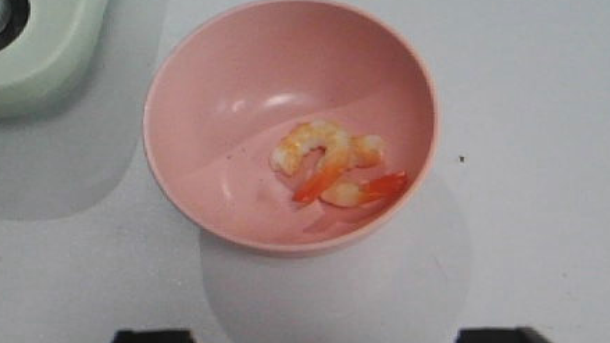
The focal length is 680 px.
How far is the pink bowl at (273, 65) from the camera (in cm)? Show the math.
True span ≈ 13.1 cm
Edges: (195, 220), (388, 28)
Span in the image = √((388 − 195)² + (220 − 28)²) = 272 px
Distance = focal length × true span ÷ span in the image = 680 × 13.1 ÷ 272 = 32.8 cm
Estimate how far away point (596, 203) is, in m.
0.354
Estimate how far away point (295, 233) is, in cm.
33.6
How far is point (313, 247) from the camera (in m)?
0.283
